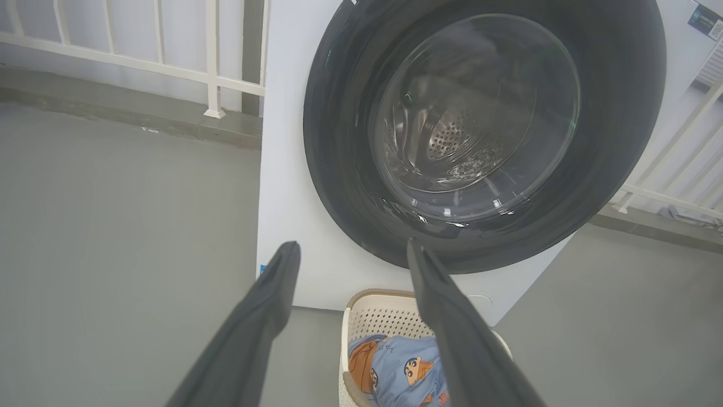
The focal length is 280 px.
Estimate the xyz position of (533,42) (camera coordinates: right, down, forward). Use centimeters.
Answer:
(21.2, -19.3, 33.7)

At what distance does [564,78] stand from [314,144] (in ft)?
1.107

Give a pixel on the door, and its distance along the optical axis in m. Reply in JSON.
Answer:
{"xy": [339, 142], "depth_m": 0.366}

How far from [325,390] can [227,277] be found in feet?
1.001

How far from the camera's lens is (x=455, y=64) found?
367mm

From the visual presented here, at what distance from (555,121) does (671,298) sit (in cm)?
115.2

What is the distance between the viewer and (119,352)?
430 mm

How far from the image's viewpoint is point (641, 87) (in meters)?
0.325

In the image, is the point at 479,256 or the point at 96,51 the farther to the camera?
the point at 96,51

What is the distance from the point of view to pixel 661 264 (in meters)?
1.174

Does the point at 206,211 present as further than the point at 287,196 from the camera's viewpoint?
Yes

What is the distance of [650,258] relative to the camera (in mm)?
1194

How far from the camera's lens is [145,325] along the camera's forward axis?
0.477 meters

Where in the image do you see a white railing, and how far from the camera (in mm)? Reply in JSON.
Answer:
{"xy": [212, 57], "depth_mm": 954}

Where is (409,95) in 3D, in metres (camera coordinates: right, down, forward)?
(0.066, -0.142, 0.387)

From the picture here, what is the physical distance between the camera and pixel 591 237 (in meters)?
1.246

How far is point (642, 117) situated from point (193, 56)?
1236mm

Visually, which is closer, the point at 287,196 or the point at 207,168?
the point at 287,196

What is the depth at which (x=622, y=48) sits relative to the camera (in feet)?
1.005
